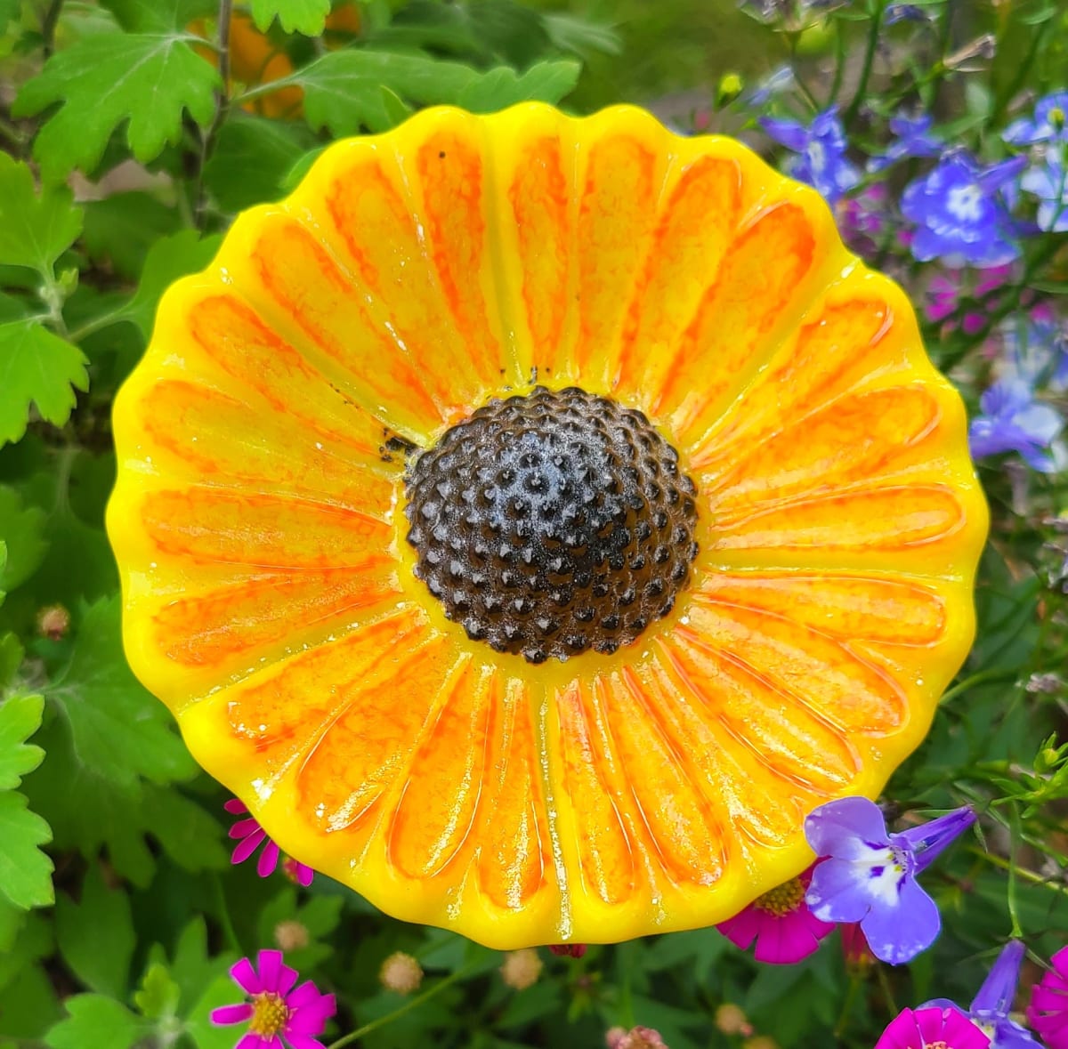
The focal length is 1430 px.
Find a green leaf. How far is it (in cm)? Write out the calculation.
Pixel: (416, 84)
Edge pixels: (304, 92), (576, 79)
Size in pixels = sqrt((576 - 304)^2 + (92 - 79)^2) = 272 px
Real size ≈ 3.9 cm
Distance from the camera = focal length * real size / size in pixels = 1430 * 3.9 / 272 = 20.5 cm
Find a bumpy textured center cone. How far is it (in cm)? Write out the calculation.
Pixel: (552, 523)
Edge pixels: (407, 506), (695, 543)
Size in pixels = sqrt((695 - 407)^2 + (543 - 506)^2) = 290 px
Real size ≈ 3.4 cm
Distance from the camera = focal length * real size / size in pixels = 1430 * 3.4 / 290 = 16.8 cm
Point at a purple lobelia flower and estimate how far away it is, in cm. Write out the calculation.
Pixel: (877, 873)
Edge pixels: (837, 802), (922, 949)
Size in pixels = sqrt((922 - 837)^2 + (949 - 802)^2) = 170 px
Real size ≈ 1.9 cm
Distance from the camera = focal length * real size / size in pixels = 1430 * 1.9 / 170 = 16.0 cm
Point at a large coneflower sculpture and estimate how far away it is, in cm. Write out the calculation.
Pixel: (544, 521)
Edge pixels: (121, 393), (960, 656)
Size in pixels = sqrt((960 - 121)^2 + (656 - 393)^2) = 879 px
Real size ≈ 10.6 cm
Distance from the camera = focal length * real size / size in pixels = 1430 * 10.6 / 879 = 17.2 cm
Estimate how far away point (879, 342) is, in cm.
17.5
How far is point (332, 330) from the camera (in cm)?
17.7
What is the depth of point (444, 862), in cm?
15.9
